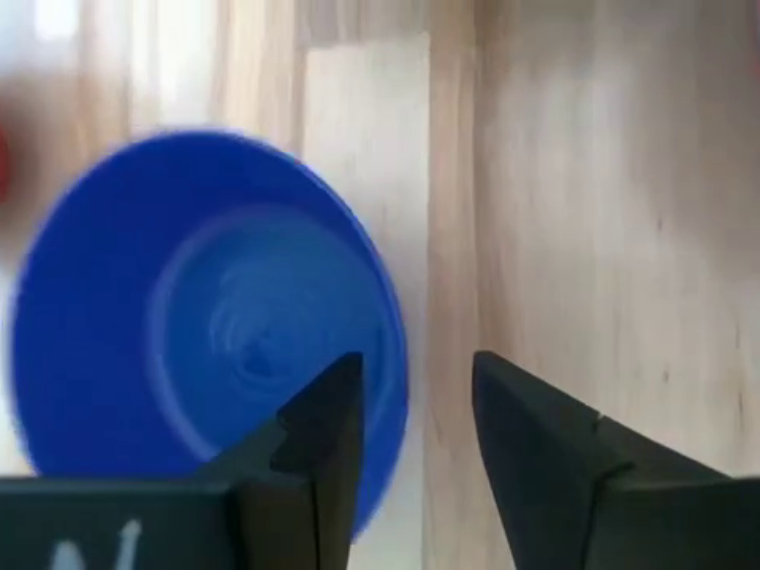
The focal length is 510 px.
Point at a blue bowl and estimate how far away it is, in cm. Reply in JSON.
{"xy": [206, 285], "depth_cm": 17.6}
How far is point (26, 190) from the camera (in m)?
0.204
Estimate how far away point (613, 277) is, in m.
0.141
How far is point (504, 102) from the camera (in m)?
0.150
